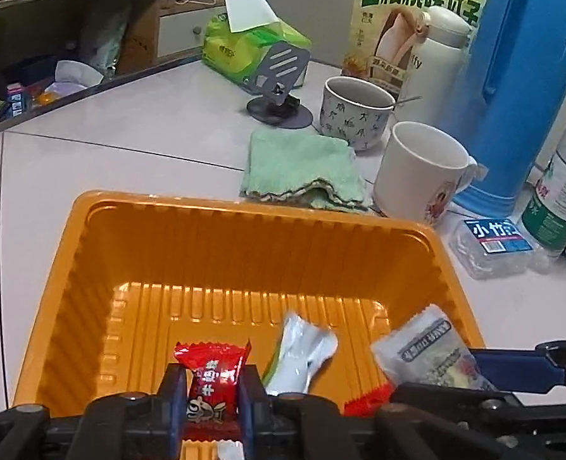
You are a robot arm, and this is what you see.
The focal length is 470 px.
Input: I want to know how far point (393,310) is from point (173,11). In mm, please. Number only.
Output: 1059
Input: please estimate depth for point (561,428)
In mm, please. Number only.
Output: 115
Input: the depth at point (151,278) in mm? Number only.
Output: 342
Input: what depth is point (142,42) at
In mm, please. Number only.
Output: 1149
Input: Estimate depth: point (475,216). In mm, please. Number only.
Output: 526
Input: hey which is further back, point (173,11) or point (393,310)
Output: point (173,11)
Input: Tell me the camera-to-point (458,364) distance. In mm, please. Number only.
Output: 188
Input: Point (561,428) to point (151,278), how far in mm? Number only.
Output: 293
